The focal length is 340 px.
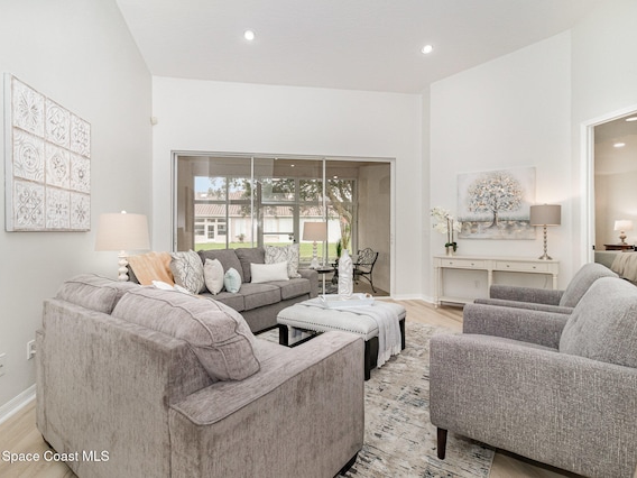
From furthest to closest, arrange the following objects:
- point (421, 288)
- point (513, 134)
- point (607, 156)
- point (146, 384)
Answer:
point (421, 288)
point (513, 134)
point (607, 156)
point (146, 384)

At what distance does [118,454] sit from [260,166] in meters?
4.62

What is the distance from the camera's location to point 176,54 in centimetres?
441

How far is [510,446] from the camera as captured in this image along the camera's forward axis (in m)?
1.40

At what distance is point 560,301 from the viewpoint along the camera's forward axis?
8.43 ft

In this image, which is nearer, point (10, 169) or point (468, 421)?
point (468, 421)

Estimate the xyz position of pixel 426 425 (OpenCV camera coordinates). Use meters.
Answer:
(0.61, 1.06, 1.91)

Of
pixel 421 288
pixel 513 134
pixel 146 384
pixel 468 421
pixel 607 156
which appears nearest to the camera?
pixel 146 384

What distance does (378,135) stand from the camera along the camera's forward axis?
5.55 meters

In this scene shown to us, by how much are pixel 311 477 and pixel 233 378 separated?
0.52 metres

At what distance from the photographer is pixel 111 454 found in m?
1.17

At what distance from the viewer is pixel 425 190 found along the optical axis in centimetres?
552

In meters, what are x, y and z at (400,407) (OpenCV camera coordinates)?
(0.51, 1.05, 2.11)

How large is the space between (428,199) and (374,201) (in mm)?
884

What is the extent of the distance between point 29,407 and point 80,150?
6.44 feet

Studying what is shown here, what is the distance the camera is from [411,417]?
200cm

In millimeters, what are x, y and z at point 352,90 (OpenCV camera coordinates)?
(554, -2424, 5482)

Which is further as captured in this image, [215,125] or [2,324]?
[215,125]

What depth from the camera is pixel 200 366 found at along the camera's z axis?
104 centimetres

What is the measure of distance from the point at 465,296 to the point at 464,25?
11.6ft

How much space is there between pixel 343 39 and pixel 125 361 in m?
4.31

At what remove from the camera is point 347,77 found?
510cm

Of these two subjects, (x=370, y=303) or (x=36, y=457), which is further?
(x=370, y=303)
